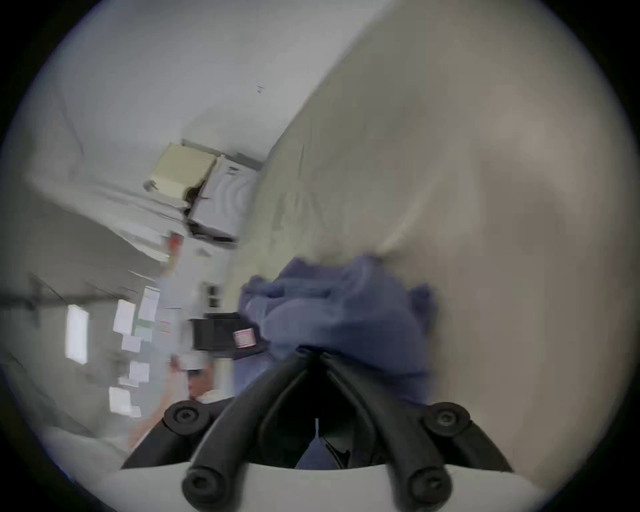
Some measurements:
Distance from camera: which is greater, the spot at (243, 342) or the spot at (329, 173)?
the spot at (329, 173)
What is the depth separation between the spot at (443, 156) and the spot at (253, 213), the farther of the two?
~22.1 inches
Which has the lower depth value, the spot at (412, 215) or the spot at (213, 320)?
the spot at (412, 215)
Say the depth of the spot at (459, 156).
~3.2 inches
